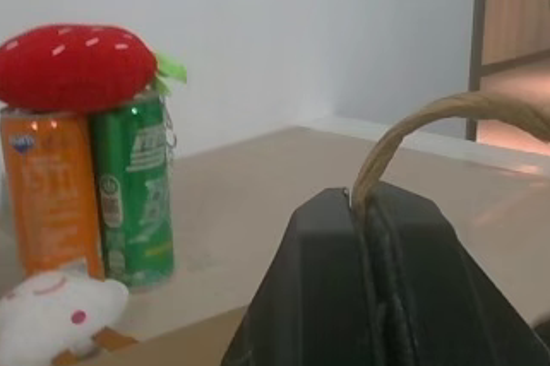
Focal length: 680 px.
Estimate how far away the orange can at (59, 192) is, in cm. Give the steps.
Real size ≈ 5.3 cm
Edge pixels: (11, 198), (93, 188)
Size in the image = √((93 - 11)² + (198 - 188)²) = 83 px
Depth = focal length · real size / size in the image = 680 · 5.3 / 83 = 43.4 cm
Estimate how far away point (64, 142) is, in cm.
45.2
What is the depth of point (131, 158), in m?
0.482
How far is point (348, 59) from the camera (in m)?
1.020
